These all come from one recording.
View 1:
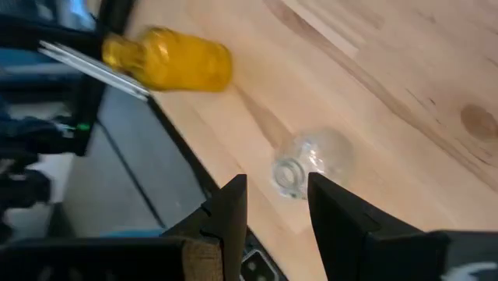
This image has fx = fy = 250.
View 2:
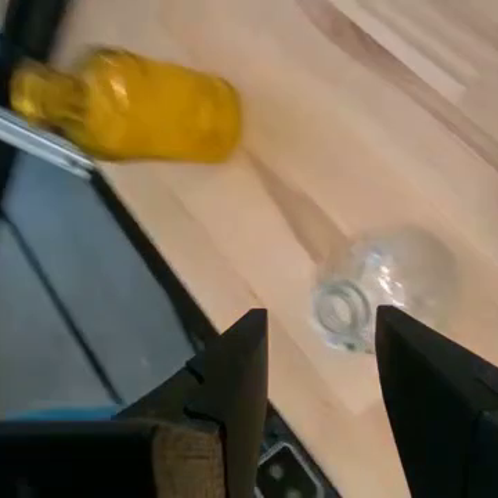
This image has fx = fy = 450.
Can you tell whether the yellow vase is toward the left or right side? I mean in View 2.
left
